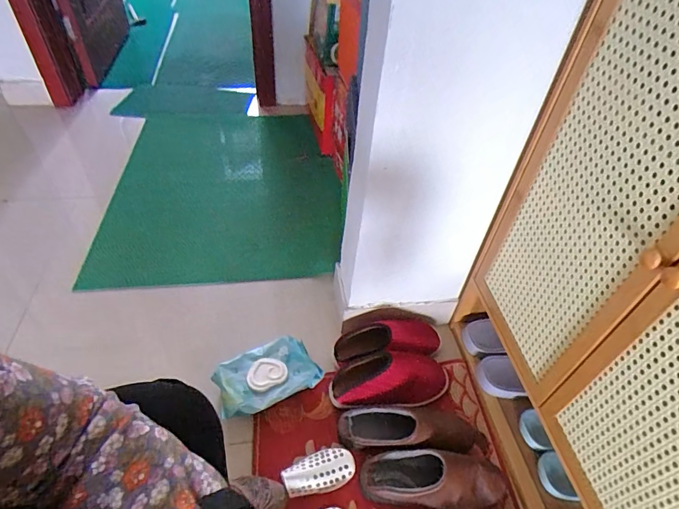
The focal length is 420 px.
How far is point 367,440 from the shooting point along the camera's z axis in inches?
30.89

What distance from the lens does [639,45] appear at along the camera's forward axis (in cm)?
51.3

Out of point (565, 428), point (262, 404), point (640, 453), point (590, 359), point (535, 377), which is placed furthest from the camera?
point (262, 404)

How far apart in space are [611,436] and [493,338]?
1.247ft

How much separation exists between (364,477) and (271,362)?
281 mm

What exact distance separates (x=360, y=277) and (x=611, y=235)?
18.77 inches

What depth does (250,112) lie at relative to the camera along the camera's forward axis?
5.536 ft

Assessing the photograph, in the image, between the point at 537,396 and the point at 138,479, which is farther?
the point at 537,396

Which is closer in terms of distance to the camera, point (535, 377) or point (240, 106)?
point (535, 377)

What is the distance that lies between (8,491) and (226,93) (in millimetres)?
1674

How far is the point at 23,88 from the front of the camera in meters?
1.538

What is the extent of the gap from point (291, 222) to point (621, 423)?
104.8 cm

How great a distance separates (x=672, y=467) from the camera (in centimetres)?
46.9

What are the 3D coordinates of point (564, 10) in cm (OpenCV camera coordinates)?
(33.0, -35.8, 61.5)

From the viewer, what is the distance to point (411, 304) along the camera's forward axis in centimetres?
95.1

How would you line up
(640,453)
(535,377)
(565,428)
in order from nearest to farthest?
(640,453) → (565,428) → (535,377)

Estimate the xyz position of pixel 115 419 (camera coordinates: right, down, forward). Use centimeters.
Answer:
(-15.7, 11.5, 29.4)

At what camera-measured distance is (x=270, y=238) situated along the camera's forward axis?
1385 millimetres

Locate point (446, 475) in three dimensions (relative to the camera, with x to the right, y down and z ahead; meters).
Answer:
(0.186, 0.384, 0.728)

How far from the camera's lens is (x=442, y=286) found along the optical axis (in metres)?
0.929

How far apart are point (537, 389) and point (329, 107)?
989 mm

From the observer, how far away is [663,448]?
47.7cm

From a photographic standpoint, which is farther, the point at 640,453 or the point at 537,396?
the point at 537,396
